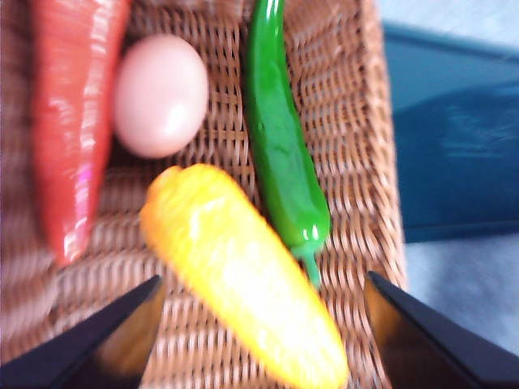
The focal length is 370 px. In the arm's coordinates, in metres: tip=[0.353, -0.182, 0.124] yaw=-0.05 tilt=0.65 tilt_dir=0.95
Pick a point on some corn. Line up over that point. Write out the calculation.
Corn: at (243, 272)
Spot straight below the gripper: (233, 278)
Offset right in the image ≈ 0.004 m
Offset up in the image ≈ 0.002 m
Image right, in the arm's axes = (cos(yaw), sin(yaw)) = (cos(-0.05), sin(-0.05)) = (0.999, -0.050)
Image up, in the arm's axes = (-sin(yaw), cos(yaw)) = (0.050, 0.999)
Move = offset right × image right + offset up × image up = 0.004 × (0.999, -0.050) + 0.002 × (0.050, 0.999) = (0.004, 0.002) m
Goal = tip + move = (0.353, -0.182) + (0.004, 0.002) = (0.357, -0.180) m
Distance to move = √(0.004² + 0.002²) = 0.004 m
Lined up already (within 0.02 m)? 0.004 < 0.02, so yes
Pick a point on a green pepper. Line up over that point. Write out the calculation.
Green pepper: at (285, 155)
Spot straight below the gripper: (233, 278)
Offset right in the image ≈ 0.031 m
Offset up in the image ≈ 0.062 m
Image right, in the arm's axes = (cos(yaw), sin(yaw)) = (cos(-0.05), sin(-0.05)) = (0.999, -0.050)
Image up, in the arm's axes = (-sin(yaw), cos(yaw)) = (0.050, 0.999)
Move = offset right × image right + offset up × image up = 0.031 × (0.999, -0.050) + 0.062 × (0.050, 0.999) = (0.034, 0.060) m
Goal = tip + move = (0.353, -0.182) + (0.034, 0.060) = (0.387, -0.122) m
Distance to move = √(0.034² + 0.060²) = 0.069 m
Lined up already (within 0.02 m)? 0.069 ≥ 0.02, so no
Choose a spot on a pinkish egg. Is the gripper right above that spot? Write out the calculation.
Pinkish egg: at (160, 94)
Spot straight below the gripper: (233, 278)
Offset right in the image ≈ -0.034 m
Offset up in the image ≈ 0.080 m
Image right, in the arm's axes = (cos(yaw), sin(yaw)) = (cos(-0.05), sin(-0.05)) = (0.999, -0.050)
Image up, in the arm's axes = (-sin(yaw), cos(yaw)) = (0.050, 0.999)
Move = offset right × image right + offset up × image up = -0.034 × (0.999, -0.050) + 0.080 × (0.050, 0.999) = (-0.030, 0.082) m
Goal = tip + move = (0.353, -0.182) + (-0.030, 0.082) = (0.323, -0.100) m
Distance to move = √((-0.030)² + 0.082²) = 0.087 m
Lined up (within 0.02 m)? 0.087 ≥ 0.02, so no
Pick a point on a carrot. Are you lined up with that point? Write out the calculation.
Carrot: at (73, 122)
Spot straight below the gripper: (233, 278)
Offset right in the image ≈ -0.067 m
Offset up in the image ≈ 0.065 m
Image right, in the arm's axes = (cos(yaw), sin(yaw)) = (cos(-0.05), sin(-0.05)) = (0.999, -0.050)
Image up, in the arm's axes = (-sin(yaw), cos(yaw)) = (0.050, 0.999)
Move = offset right × image right + offset up × image up = -0.067 × (0.999, -0.050) + 0.065 × (0.050, 0.999) = (-0.064, 0.068) m
Goal = tip + move = (0.353, -0.182) + (-0.064, 0.068) = (0.289, -0.114) m
Distance to move = √((-0.064)² + 0.068²) = 0.093 m
Lined up (within 0.02 m)? 0.093 ≥ 0.02, so no
